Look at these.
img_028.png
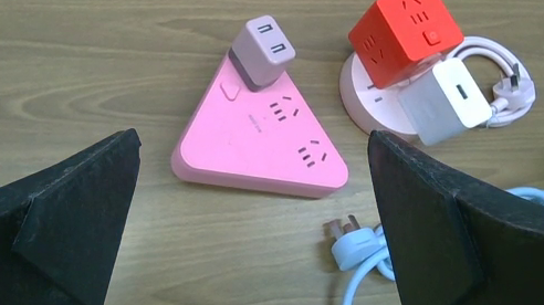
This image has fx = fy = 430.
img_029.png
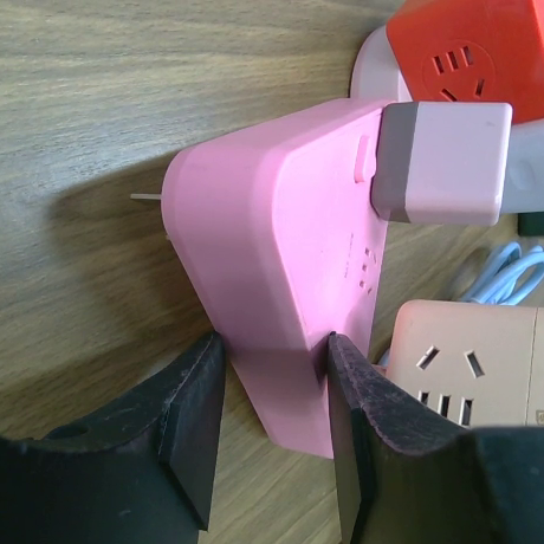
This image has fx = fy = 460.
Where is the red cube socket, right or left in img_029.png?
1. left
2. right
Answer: 2
